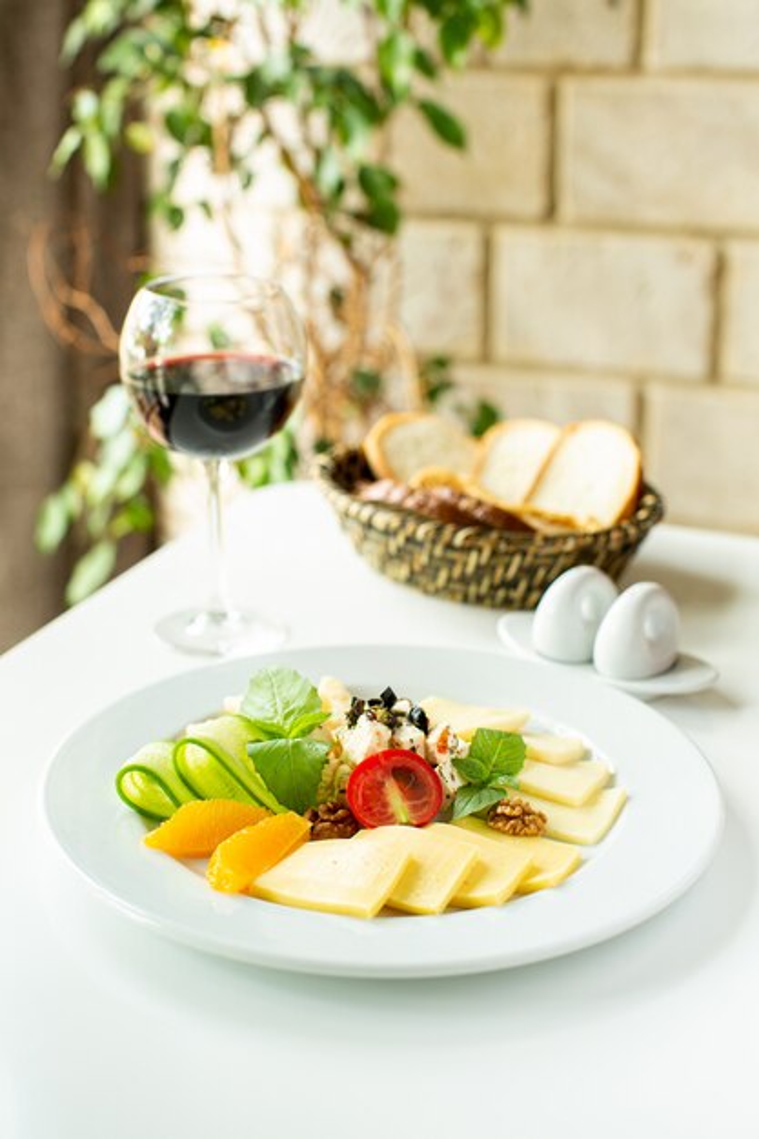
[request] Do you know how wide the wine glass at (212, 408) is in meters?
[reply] 0.09 meters
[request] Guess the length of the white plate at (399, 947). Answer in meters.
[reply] 0.31 meters
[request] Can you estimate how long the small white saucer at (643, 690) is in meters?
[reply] 0.12 meters
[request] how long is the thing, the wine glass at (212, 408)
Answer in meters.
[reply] 0.22 meters
